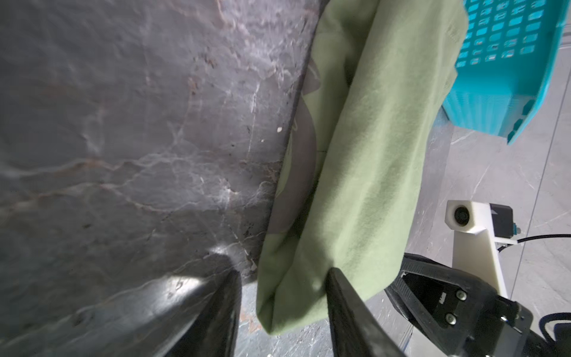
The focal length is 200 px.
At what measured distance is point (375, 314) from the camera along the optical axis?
0.950 ft

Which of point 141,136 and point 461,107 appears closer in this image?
point 141,136

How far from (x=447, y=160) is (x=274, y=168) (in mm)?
677

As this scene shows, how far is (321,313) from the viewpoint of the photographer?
96 mm

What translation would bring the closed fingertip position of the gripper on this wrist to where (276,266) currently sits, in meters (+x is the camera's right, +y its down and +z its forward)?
(-0.003, -0.006, 0.008)

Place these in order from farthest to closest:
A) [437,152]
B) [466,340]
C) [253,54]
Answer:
[437,152], [466,340], [253,54]

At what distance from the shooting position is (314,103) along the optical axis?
10.1cm

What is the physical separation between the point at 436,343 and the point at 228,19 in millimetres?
252

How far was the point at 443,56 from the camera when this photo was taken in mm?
116

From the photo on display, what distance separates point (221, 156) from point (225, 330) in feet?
0.20

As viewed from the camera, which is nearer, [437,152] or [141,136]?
[141,136]

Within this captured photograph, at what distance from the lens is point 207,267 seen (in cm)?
8.8

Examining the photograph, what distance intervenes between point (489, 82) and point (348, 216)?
27.5 cm

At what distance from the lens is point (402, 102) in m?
0.10

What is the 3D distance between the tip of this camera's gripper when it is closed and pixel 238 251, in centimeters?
2.7

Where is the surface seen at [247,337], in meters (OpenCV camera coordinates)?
(-0.021, 0.086, 0.111)

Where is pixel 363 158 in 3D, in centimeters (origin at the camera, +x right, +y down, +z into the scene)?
(3.7, -0.6, 9.5)

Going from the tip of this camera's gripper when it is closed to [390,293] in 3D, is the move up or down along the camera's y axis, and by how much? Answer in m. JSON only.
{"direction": "down", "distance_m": 0.052}

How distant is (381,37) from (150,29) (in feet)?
0.30

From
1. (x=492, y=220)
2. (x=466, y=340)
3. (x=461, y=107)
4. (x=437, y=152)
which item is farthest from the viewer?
(x=437, y=152)

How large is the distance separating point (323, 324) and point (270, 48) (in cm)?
19.8

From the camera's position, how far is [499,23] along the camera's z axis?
0.714 ft

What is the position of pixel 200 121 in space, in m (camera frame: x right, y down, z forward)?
(-0.032, -0.018, 0.077)

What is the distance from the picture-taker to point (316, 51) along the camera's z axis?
0.327 ft

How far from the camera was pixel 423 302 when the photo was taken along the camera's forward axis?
177 millimetres

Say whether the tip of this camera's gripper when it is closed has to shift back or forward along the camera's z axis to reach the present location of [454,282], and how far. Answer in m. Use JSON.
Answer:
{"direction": "forward", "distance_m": 0.072}

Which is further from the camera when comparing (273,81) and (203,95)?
(273,81)
